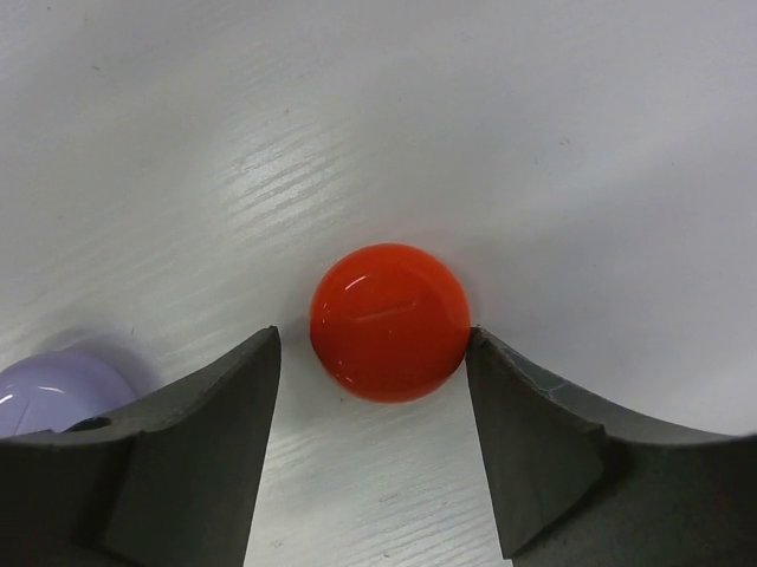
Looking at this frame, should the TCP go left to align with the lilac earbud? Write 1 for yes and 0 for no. 1
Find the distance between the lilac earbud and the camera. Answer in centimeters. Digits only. 13.9
